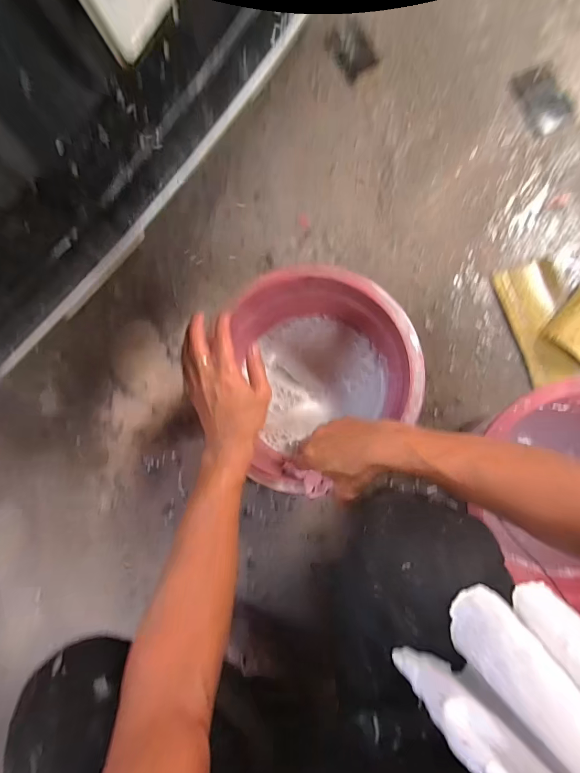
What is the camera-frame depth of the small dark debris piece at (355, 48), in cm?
72.1
